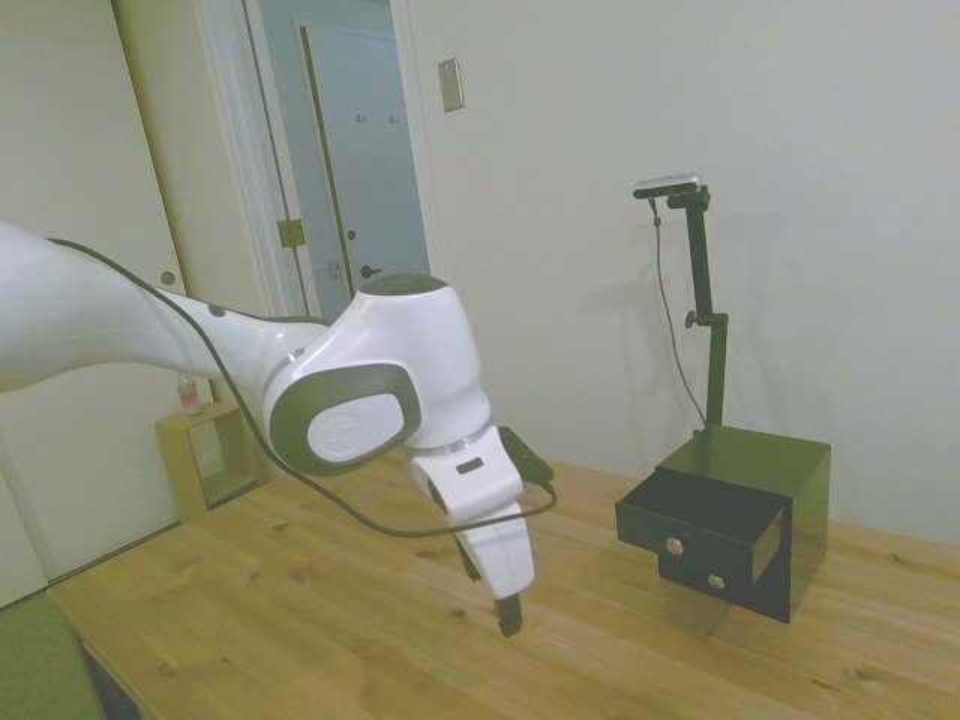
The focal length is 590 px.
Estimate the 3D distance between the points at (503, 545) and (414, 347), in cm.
16.9
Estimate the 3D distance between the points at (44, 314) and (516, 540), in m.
0.351
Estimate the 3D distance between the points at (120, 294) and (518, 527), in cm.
33.8
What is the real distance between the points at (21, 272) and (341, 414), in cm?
20.2
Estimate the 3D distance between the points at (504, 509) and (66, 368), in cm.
32.1
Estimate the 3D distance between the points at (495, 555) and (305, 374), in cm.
20.1
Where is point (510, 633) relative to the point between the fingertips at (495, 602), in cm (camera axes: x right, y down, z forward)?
1.3, 1.2, -4.5
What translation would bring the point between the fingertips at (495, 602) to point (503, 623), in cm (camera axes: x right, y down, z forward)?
0.5, -0.4, -5.7
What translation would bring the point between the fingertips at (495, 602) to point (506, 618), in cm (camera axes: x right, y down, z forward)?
0.8, -0.9, -5.8
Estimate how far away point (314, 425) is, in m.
0.417
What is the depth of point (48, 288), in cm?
34.7
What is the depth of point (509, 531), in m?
0.463
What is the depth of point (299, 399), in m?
0.415
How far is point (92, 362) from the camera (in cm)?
42.1
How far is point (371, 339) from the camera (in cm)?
43.8
